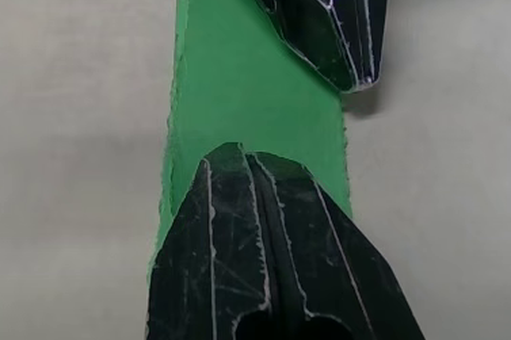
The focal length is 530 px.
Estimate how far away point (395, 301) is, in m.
0.064
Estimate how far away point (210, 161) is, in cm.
8.8
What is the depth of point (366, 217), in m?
0.107
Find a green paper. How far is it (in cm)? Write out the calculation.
Position in the image: (246, 71)
Endpoints: (173, 72), (327, 83)
Size in the image = √((327 - 173)² + (83 - 72)²) = 154 px
Physical size ≈ 3.3 cm
Depth = focal length · physical size / size in the image = 530 · 3.3 / 154 = 11.4 cm
